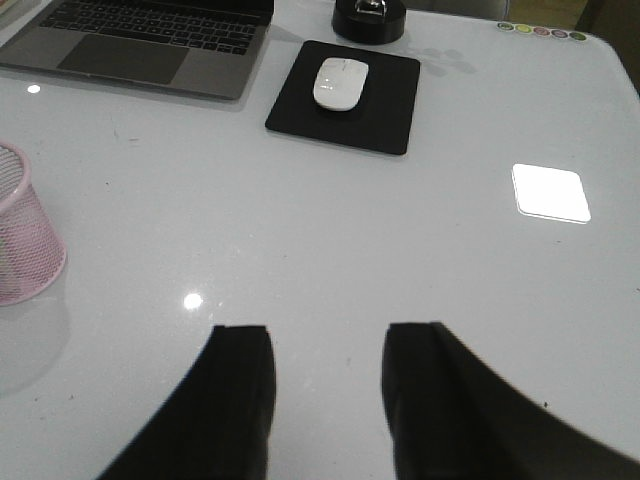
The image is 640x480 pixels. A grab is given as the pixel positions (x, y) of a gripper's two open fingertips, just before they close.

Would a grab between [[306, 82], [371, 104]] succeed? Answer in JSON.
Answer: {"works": true}

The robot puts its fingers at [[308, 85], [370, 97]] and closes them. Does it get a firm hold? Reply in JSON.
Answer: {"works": true}

